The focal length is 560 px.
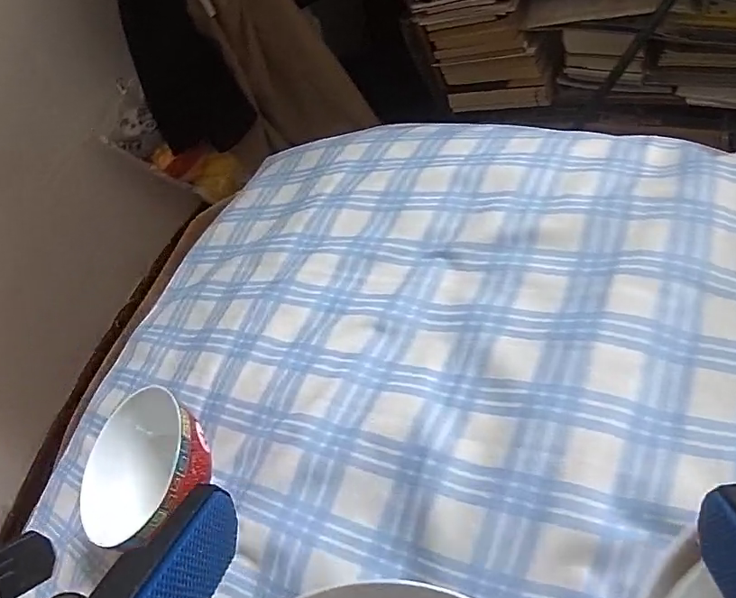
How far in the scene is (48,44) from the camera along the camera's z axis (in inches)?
36.84

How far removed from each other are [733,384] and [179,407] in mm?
312

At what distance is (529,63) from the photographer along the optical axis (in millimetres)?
928

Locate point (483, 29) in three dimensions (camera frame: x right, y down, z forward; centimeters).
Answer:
(18.9, -48.9, 90.7)

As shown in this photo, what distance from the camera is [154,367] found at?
45.5cm

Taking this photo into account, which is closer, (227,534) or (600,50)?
(227,534)

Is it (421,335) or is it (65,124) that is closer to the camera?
(421,335)

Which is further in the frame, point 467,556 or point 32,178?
point 32,178

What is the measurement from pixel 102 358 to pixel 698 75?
1.366 metres

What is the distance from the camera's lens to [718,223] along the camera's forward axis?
29.5 centimetres

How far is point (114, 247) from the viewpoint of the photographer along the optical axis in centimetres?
118.8

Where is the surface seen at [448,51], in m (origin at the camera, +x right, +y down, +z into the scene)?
(0.137, -0.468, 0.973)

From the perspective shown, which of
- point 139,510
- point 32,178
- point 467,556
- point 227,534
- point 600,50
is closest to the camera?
point 227,534

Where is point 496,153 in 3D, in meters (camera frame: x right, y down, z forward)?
(0.100, -0.117, 0.428)

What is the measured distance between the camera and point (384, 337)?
1.165 feet

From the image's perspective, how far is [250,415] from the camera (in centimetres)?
35.7

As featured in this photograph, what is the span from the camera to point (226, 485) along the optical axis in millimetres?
332

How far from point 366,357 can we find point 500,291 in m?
0.093

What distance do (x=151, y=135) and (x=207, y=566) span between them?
1.109 metres

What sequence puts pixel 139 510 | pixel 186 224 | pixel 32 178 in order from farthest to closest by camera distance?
pixel 186 224 > pixel 32 178 > pixel 139 510

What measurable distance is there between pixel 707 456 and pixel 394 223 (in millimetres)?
280

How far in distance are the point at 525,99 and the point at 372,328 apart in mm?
798

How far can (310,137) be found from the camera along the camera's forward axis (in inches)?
44.85
